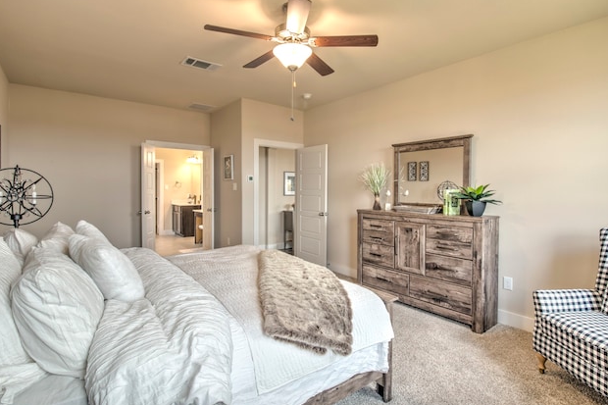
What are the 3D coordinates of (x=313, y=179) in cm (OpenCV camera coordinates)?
(15, -36, 494)

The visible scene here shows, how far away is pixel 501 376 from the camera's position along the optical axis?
2.17 metres

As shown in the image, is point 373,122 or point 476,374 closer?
point 476,374

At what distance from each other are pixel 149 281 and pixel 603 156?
346 centimetres

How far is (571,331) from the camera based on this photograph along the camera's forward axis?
6.16 ft

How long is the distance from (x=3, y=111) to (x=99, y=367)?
4.24 m

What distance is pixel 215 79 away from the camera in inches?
156

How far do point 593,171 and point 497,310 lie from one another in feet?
4.92

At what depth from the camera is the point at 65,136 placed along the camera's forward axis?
4489 millimetres

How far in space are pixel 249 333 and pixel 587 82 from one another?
10.7 feet

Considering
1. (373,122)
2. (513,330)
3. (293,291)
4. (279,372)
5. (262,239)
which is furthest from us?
(262,239)

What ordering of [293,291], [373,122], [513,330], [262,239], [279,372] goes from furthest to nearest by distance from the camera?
[262,239] → [373,122] → [513,330] → [293,291] → [279,372]

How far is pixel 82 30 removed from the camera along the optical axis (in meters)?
2.76

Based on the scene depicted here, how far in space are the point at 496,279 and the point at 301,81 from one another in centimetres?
315

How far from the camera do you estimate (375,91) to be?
419 cm

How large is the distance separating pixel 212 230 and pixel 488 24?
183 inches

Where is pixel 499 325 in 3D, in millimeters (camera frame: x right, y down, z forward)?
(1902, 1192, 2999)

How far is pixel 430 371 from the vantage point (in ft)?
7.30

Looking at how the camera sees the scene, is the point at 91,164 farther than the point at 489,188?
Yes

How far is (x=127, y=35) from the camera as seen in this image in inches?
112

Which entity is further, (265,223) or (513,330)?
(265,223)

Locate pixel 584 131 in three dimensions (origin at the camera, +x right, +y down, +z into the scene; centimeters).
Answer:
(233, -59, 256)

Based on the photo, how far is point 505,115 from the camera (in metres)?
3.00
